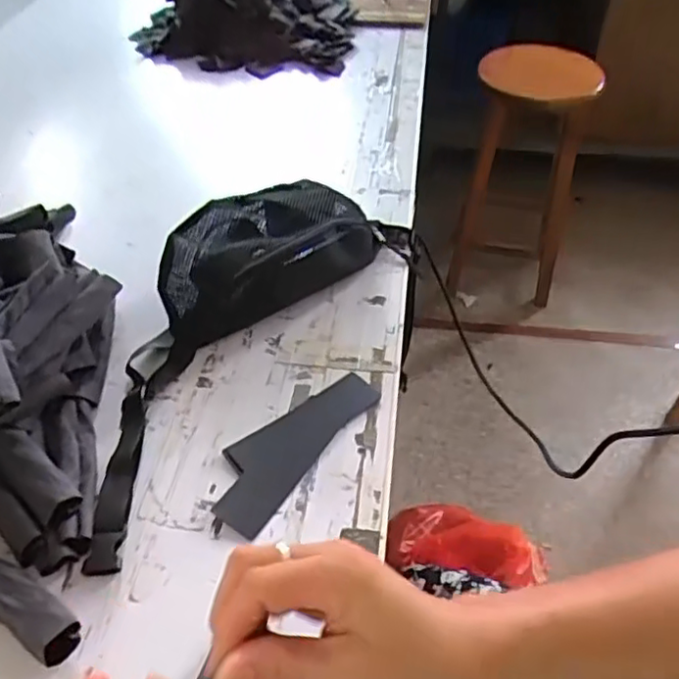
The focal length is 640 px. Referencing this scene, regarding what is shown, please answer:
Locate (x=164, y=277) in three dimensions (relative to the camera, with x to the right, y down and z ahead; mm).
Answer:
(-187, -66, 678)

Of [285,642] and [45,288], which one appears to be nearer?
[285,642]

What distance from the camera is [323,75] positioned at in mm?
1099

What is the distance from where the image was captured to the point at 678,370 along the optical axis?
5.118ft

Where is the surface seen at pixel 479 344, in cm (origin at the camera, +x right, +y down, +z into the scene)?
(37.5, 1.3, 170.0)

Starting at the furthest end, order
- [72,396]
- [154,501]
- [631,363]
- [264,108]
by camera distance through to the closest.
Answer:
[631,363], [264,108], [72,396], [154,501]

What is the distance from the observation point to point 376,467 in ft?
1.889

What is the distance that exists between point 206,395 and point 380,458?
0.599 ft

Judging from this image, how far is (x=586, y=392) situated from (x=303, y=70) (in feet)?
3.316

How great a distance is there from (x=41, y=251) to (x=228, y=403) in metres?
0.240

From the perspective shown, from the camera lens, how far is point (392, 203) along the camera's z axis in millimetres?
855

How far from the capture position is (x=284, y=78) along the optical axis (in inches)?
43.79

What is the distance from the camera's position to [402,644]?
29.1 centimetres

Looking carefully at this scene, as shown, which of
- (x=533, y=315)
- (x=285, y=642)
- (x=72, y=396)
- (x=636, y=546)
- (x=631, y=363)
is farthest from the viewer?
(x=533, y=315)

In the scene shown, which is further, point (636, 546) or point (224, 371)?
point (636, 546)

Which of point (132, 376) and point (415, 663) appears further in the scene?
point (132, 376)

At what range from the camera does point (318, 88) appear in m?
1.103

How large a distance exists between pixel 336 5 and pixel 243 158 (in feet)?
1.110

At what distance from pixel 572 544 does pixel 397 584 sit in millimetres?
1197

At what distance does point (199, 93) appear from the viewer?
3.749 feet

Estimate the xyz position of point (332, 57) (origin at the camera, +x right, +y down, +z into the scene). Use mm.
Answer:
(-12, -502, 1129)

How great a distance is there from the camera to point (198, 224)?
0.692 meters

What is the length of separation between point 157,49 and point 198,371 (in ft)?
2.521
